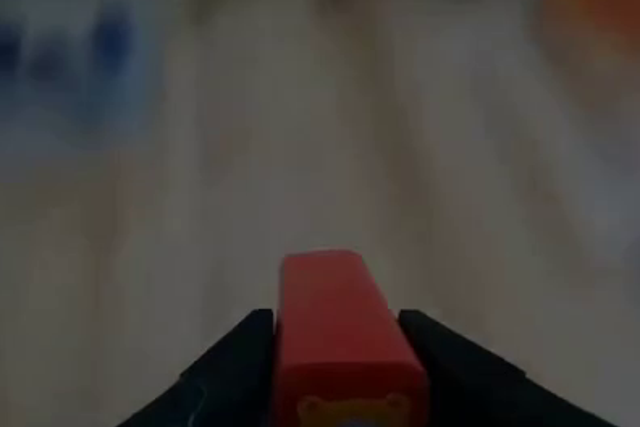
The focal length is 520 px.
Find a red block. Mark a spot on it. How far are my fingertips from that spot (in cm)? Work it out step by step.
Where the fingertips would meet: pixel (340, 329), depth: about 10.9 cm
Red block: pixel (351, 377), depth: about 8.0 cm
Forward = object depth - fingertip depth = 8.0 - 10.9 = -2.9 cm
Right of the fingertips: about -0.1 cm
Down from the fingertips: about 0.3 cm
Total distance = sqrt(forward^2 + right^2 + down^2) = sqrt((-2.9)^2 + (-0.1)^2 + 0.3^2) = 2.9 cm
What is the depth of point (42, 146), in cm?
31.7
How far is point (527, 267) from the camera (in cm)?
29.4
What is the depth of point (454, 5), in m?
0.42
